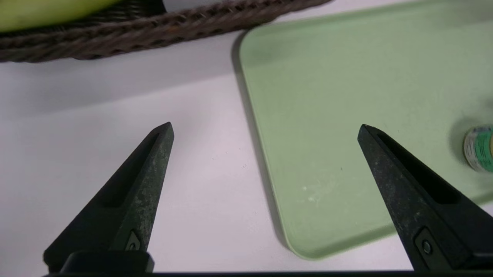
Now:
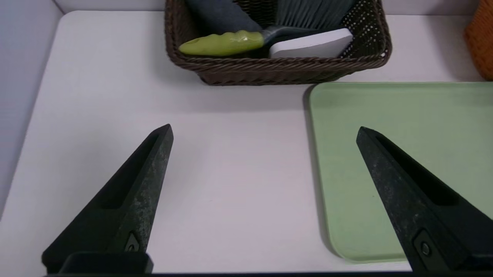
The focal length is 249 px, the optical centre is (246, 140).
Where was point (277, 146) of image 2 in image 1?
[205, 133]
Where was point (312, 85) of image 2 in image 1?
[242, 33]
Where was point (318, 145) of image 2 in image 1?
[259, 121]
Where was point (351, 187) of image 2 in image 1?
[305, 168]
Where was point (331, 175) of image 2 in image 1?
[279, 159]
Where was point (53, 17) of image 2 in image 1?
out of view
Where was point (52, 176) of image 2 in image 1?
out of view
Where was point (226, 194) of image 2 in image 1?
hidden
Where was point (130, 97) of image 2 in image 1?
out of view
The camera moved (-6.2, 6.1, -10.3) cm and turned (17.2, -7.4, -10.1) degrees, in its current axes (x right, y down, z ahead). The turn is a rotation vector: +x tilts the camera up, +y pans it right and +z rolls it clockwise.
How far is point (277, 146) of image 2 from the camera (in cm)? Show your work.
In image 1: (205, 133)
Lens distortion: small
With the camera's turn undone = (205, 133) rotated by (-17.2, 7.4, 10.1) degrees = (232, 204)
Parallax in y = 204 - 146 = 58 px
Pixels from centre = 204 - 140 = 64 px
Depth = (focal length × move down - pixels from centre × move ahead) / parallax = (249 × 6.1 - 64 × (-10.3)) / 58 = (1518.9 - (-659.2)) / 58 = 2178.1 / 58 = 37.6 cm
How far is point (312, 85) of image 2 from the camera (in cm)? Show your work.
In image 1: (242, 33)
Lens distortion: small
With the camera's turn undone = (242, 33) rotated by (-17.2, 7.4, 10.1) degrees = (285, 116)
Parallax in y = 116 - 85 = 31 px
Pixels from centre = 116 - 140 = -24 px
Depth = (focal length × move down - pixels from centre × move ahead) / parallax = (249 × 6.1 - (-24) × (-10.3)) / 31 = (1518.9 - 247.2) / 31 = 1271.7 / 31 = 41.0 cm
